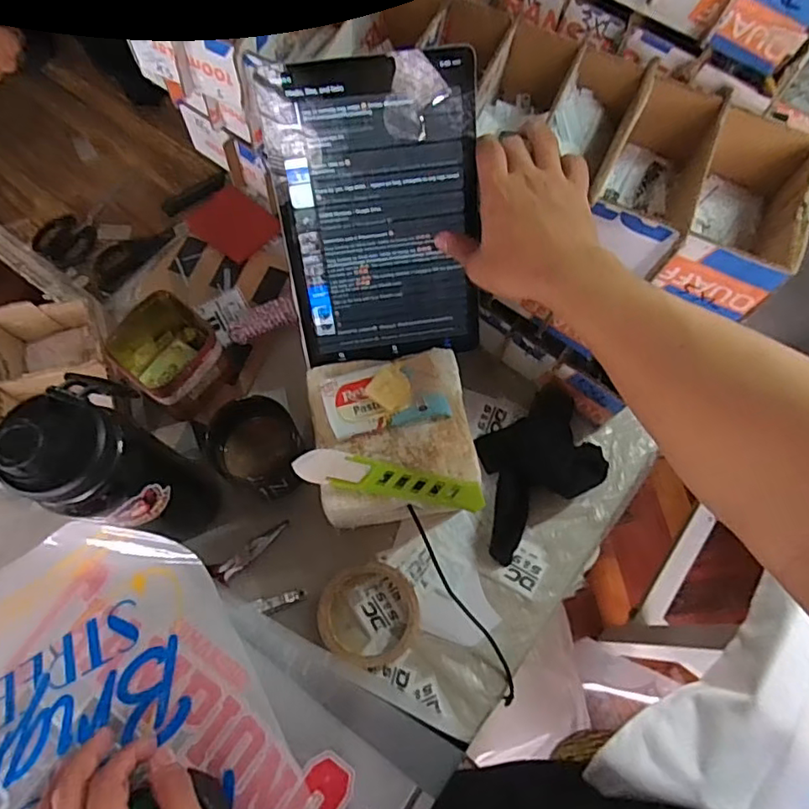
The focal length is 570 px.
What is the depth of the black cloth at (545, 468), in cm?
57.7
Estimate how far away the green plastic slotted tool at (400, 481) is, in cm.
47.5
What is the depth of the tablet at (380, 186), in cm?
47.6
